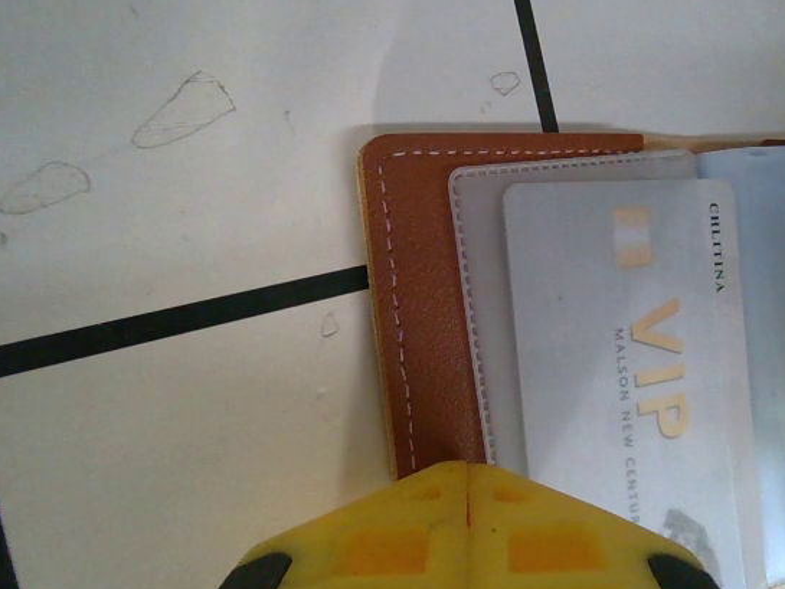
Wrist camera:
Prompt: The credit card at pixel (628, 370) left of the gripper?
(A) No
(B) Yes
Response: A

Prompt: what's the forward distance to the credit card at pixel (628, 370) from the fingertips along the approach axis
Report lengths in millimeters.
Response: 19 millimeters

